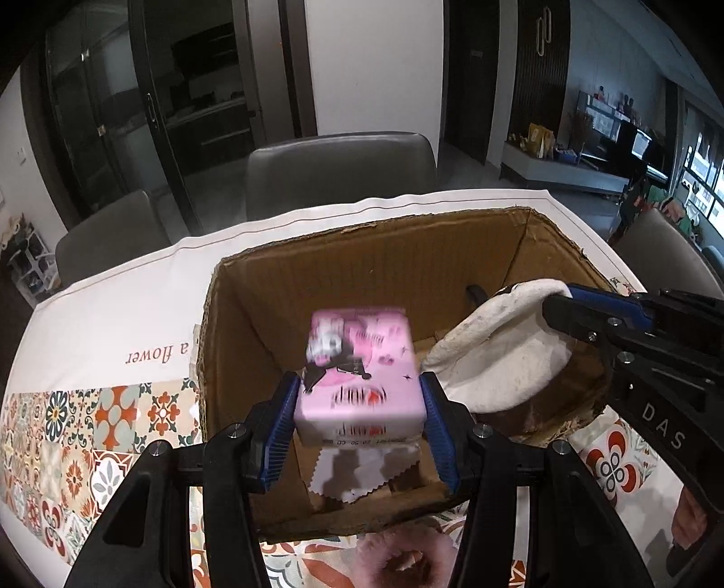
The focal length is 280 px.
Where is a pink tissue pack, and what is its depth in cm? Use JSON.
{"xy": [360, 395], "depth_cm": 10.4}
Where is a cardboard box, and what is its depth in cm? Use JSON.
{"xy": [416, 264], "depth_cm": 19.2}
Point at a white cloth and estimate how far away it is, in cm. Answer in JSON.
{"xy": [501, 356], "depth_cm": 13.9}
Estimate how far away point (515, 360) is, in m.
0.135
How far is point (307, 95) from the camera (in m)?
0.887
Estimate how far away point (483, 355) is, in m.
0.143
